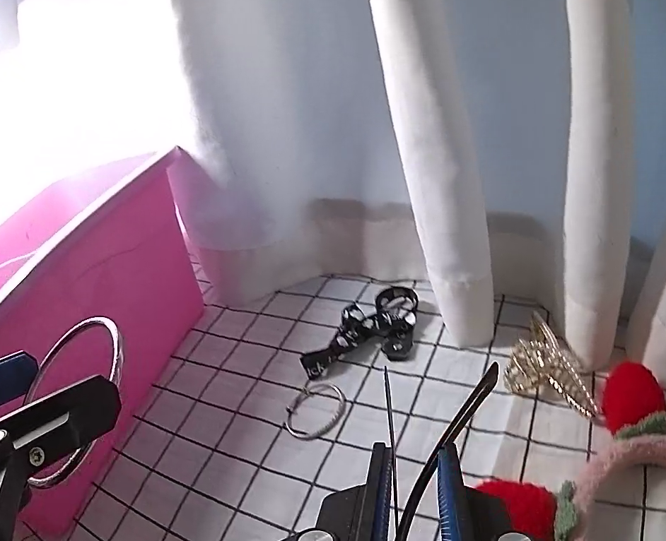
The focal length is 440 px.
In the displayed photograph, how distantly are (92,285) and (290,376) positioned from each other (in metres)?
0.187

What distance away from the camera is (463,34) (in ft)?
0.953

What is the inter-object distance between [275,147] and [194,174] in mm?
80

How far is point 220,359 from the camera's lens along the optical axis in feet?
1.327

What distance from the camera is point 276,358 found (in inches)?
15.37

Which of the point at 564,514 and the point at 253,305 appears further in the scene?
the point at 253,305

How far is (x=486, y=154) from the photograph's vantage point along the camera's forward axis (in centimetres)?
34.2

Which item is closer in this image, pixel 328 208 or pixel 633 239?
pixel 633 239

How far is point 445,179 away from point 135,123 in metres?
0.412

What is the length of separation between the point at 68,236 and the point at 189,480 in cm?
20.5

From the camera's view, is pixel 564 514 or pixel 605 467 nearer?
pixel 564 514

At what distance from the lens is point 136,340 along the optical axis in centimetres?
36.5

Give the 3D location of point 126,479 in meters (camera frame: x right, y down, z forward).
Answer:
(-0.185, 0.164, 0.309)

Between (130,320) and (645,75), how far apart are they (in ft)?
1.521

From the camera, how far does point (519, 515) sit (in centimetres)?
19.7

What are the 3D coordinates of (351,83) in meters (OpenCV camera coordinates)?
(0.010, -0.169, 0.366)

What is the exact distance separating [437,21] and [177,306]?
0.343 metres

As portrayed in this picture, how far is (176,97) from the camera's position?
1.145 feet

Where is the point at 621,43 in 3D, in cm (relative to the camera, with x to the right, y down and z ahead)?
(14.5, -13.6, 17.5)

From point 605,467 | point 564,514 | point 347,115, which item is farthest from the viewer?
point 347,115

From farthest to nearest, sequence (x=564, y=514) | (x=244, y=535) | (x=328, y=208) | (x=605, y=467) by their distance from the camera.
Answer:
(x=328, y=208) > (x=244, y=535) > (x=605, y=467) > (x=564, y=514)

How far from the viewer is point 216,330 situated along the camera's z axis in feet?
1.449

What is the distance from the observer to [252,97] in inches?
14.29
